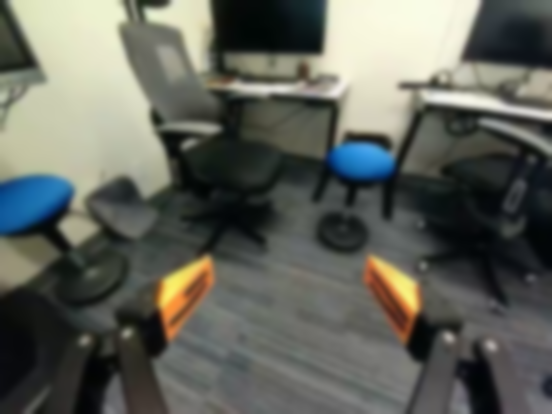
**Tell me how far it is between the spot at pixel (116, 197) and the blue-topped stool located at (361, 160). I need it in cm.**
Around 143.8 cm

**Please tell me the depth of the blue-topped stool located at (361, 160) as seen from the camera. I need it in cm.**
Around 92.7 cm

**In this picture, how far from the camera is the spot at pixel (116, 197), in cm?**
Around 126.4 cm

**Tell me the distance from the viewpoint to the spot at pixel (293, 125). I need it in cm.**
Around 194.8 cm

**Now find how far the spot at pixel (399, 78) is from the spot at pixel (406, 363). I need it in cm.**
Around 177.5 cm

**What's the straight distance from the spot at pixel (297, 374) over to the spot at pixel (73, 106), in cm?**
Around 163.4 cm

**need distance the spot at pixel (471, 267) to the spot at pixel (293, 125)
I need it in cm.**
Around 171.7 cm

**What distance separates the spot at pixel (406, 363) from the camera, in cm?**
Around 82.2 cm

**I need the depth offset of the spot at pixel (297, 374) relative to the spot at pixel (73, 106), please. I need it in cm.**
Around -20.8 cm

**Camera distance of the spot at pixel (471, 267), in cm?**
Around 117.2 cm

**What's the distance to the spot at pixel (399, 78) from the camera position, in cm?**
Around 148.3 cm

